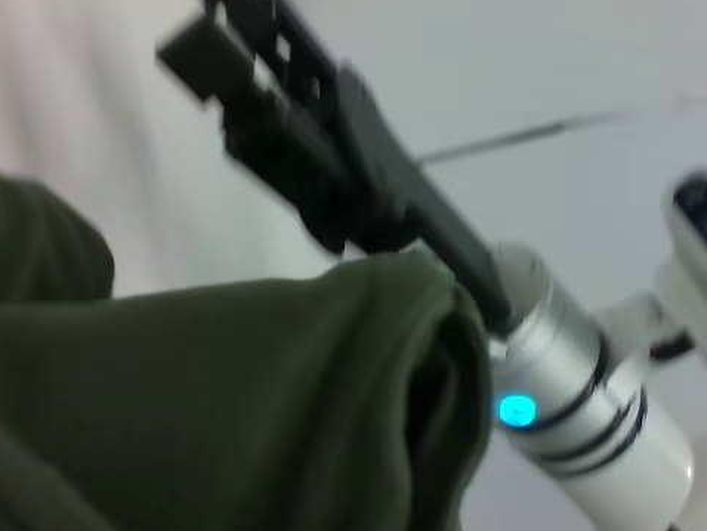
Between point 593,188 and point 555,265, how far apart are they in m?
0.06

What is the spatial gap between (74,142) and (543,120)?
1.363 ft

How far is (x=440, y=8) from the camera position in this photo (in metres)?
0.69

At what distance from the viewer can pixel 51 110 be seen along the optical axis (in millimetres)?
331

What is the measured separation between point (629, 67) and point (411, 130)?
0.16 metres

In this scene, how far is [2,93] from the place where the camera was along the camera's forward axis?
0.30 meters

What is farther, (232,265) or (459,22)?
(459,22)

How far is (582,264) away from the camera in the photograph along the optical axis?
0.67 meters

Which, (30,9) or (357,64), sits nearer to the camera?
(30,9)

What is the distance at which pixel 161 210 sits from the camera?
15.90 inches

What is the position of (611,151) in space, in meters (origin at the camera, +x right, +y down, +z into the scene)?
(0.189, -0.084, 0.662)

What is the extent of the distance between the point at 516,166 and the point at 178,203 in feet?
1.07

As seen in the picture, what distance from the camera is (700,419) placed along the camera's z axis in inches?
25.97

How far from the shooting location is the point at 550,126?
66.9 centimetres

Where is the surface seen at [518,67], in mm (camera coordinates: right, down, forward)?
(123, -148, 674)

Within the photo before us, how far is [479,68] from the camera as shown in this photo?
680mm

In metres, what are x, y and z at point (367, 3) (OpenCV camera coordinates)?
(0.011, -0.201, 0.698)

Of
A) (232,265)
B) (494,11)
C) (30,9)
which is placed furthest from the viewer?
(494,11)

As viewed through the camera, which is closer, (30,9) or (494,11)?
(30,9)

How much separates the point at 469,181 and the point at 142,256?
0.36m

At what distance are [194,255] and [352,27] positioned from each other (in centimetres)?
33.4

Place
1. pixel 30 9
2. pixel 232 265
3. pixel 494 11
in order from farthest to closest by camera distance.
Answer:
pixel 494 11 > pixel 232 265 > pixel 30 9

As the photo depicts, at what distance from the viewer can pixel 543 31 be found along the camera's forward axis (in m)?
0.67
